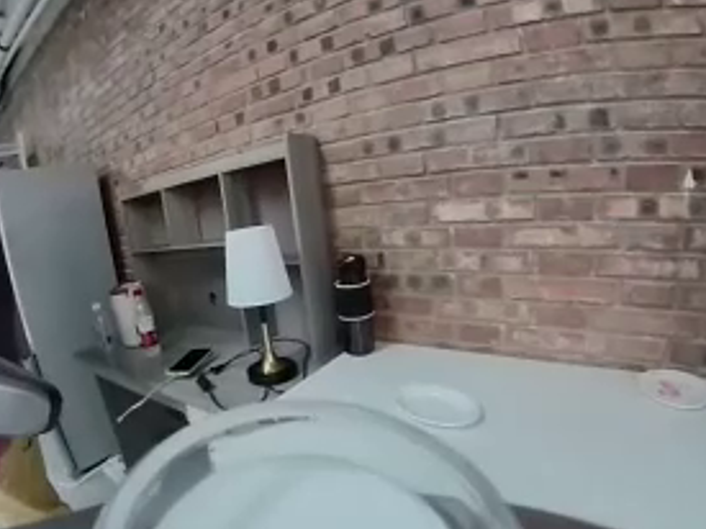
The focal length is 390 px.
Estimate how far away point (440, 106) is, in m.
0.80
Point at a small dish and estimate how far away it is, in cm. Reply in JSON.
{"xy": [440, 407], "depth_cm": 71.1}
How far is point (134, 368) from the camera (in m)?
1.14
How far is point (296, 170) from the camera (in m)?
0.96
